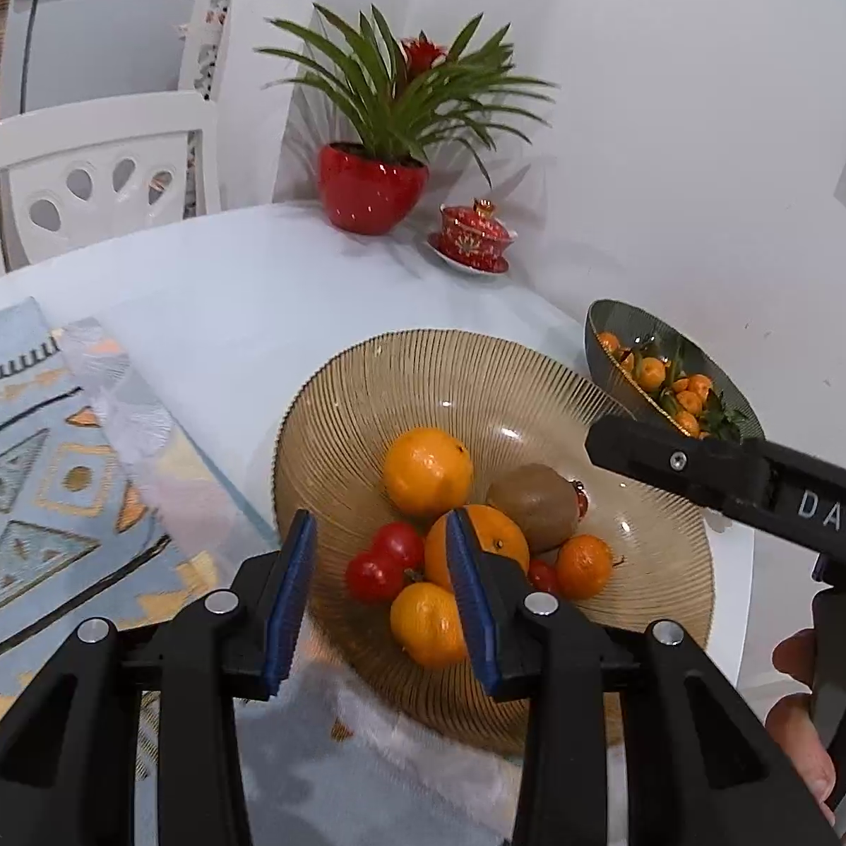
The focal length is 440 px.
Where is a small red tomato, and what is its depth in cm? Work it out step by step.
Position in the image: (376, 578)
Edge pixels: (345, 576), (403, 576)
Size in pixels = 403 − 345 = 58 px
True size ≈ 2.8 cm
Distance = focal length × true size / size in pixels = 440 × 2.8 / 58 = 21.2 cm
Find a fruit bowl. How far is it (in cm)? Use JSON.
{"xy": [505, 400], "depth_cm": 31.3}
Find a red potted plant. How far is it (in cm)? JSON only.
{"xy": [412, 97], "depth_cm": 42.4}
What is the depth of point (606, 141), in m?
0.43
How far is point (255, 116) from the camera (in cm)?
53.9
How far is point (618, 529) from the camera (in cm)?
26.9
